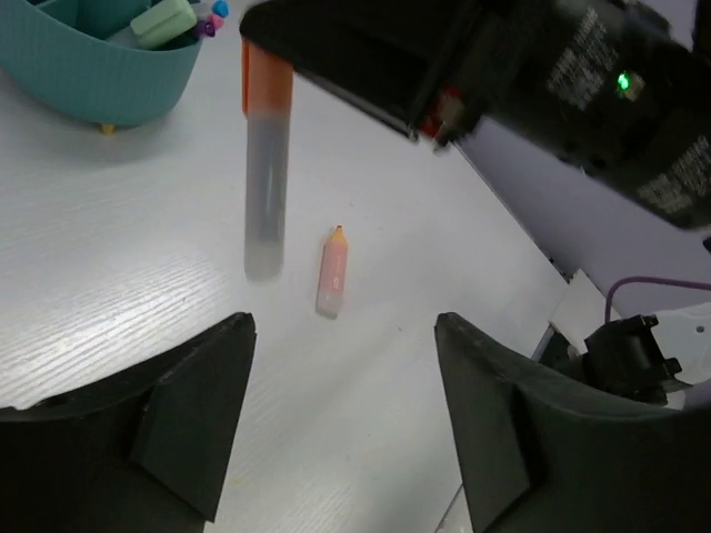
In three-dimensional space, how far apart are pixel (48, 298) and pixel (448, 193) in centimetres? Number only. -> 49.6
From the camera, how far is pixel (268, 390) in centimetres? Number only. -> 33.1
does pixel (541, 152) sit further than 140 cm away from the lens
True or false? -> false
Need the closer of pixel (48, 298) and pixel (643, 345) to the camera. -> pixel (48, 298)
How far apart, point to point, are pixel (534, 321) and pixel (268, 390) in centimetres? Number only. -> 39.8
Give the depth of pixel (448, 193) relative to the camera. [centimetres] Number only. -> 62.5
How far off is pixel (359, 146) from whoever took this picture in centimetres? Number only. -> 56.0
